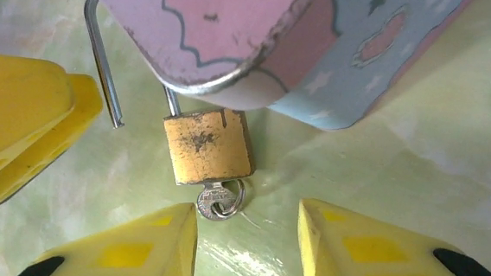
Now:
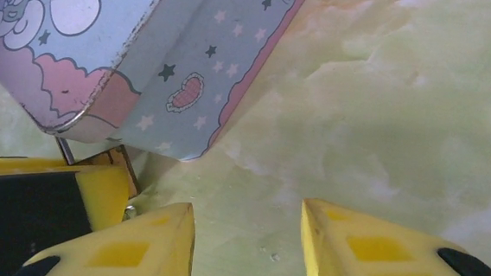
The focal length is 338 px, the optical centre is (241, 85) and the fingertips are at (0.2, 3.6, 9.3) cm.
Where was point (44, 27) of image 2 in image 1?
out of view
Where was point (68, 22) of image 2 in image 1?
out of view
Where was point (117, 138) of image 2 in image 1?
[271, 104]
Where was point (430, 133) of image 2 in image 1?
out of view
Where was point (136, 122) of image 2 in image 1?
[309, 82]
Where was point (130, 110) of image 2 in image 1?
[314, 62]
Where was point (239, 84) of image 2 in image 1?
[435, 30]
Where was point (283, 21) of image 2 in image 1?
out of view
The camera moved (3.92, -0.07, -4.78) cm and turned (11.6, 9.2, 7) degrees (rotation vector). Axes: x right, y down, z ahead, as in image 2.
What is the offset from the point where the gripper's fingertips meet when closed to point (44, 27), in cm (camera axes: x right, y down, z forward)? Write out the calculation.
In image 1: out of view, so can't triangulate
Depth by eye ~ 11.8 cm
Right of the camera = (x - centre x) * depth / focal length = (44 - 241) * 11.8 / 338 = -6.9 cm
Down from the camera = (y - centre y) * depth / focal length = (27 - 85) * 11.8 / 338 = -2.0 cm
Offset = (right, down, depth) - fingertips = (-6.9, -2.0, 11.8) - (0.2, 3.6, 9.3) = (-7.1, -5.6, 2.5) cm
If I closed now, would that point be between the fingertips? no
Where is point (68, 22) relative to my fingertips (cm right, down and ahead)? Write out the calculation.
In image 1: out of view, so can't triangulate
Depth by eye ~ 11.3 cm
Right of the camera = (x - centre x) * depth / focal length = (68 - 241) * 11.3 / 338 = -5.8 cm
Down from the camera = (y - centre y) * depth / focal length = (22 - 85) * 11.3 / 338 = -2.1 cm
Offset = (right, down, depth) - fingertips = (-5.8, -2.1, 11.3) - (0.2, 3.6, 9.3) = (-6.0, -5.7, 2.0) cm
If I closed now, would that point be between the fingertips? no
